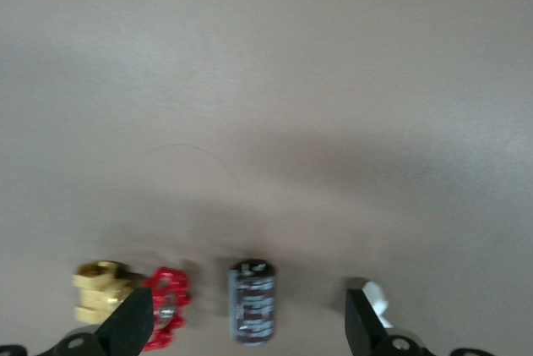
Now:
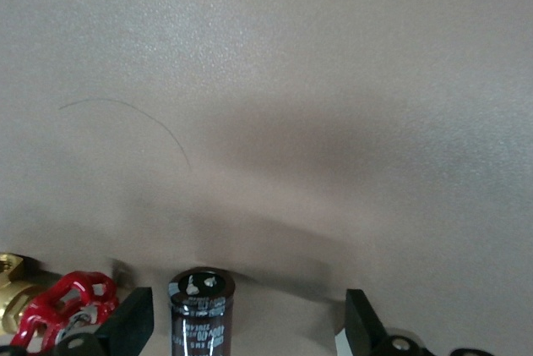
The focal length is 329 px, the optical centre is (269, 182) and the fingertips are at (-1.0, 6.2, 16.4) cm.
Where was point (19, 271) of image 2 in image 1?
[116, 272]
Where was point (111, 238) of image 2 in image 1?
[181, 244]
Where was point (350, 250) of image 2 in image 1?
[358, 239]
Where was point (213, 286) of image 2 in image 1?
[261, 269]
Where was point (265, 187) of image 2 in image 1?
[293, 196]
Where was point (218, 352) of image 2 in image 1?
[268, 317]
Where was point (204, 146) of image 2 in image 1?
[248, 170]
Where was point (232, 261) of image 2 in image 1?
[271, 252]
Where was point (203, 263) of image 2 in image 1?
[249, 256]
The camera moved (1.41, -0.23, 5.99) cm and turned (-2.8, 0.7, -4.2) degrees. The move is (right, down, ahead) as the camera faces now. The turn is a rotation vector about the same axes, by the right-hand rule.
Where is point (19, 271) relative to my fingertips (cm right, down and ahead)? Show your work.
Match in image 1: (116, 272)
Lens distortion: small
Corrected for the turn = (116, 272) rotated by (2.8, -0.7, 4.2) degrees = (107, 244)
Parallax in x = 107 − 19 = 88 px
Pixels from centre = 107 − 269 = -162 px
Depth = (focal length × move right − pixels from centre × move ahead) / parallax = (329 × 1.41 − (-162) × 5.99) / 88 = (463.89 − (-970.38)) / 88 = 1434.27 / 88 = 16.3 cm
Right of the camera ≈ -12.6 cm
Down from the camera ≈ 4.4 cm
Offset = (right, down, depth) − fingertips = (-12.6, 4.4, 16.3) − (-1.0, 6.2, 16.4) = (-11.6, -1.8, -0.1) cm
If I closed now, would that point be between the fingertips? no
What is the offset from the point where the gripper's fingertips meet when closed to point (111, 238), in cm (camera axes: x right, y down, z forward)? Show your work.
Match in image 1: (181, 244)
Lens distortion: small
Corrected for the turn = (181, 244) rotated by (2.8, -0.7, 4.2) degrees = (174, 221)
Parallax in x = 174 − 111 = 63 px
Pixels from centre = 174 − 269 = -95 px
Depth = (focal length × move right − pixels from centre × move ahead) / parallax = (329 × 1.41 − (-95) × 5.99) / 63 = (463.89 − (-569.05)) / 63 = 1032.94 / 63 = 16.4 cm
Right of the camera = (x − centre x) × depth / focal length = (111 − 269) × 16.4 / 329 = -7.9 cm
Down from the camera = (y − centre y) × depth / focal length = (238 − 182) × 16.4 / 329 = 2.8 cm
Offset = (right, down, depth) − fingertips = (-7.9, 2.8, 16.4) − (-1.0, 6.2, 16.4) = (-6.9, -3.4, 0.0) cm
If I closed now, would that point be between the fingertips? no
